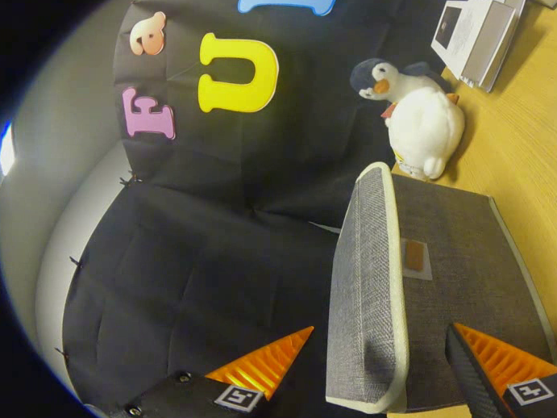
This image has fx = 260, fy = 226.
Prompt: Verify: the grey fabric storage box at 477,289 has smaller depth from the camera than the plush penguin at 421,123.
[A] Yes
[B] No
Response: [A]

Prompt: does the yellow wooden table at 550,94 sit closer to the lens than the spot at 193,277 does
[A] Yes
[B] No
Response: [A]

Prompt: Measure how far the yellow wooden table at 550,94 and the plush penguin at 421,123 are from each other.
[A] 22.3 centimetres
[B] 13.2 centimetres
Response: [A]

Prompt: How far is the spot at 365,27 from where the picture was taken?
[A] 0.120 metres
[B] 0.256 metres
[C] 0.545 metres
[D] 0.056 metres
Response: [C]

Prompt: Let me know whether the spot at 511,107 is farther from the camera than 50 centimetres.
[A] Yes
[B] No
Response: [B]

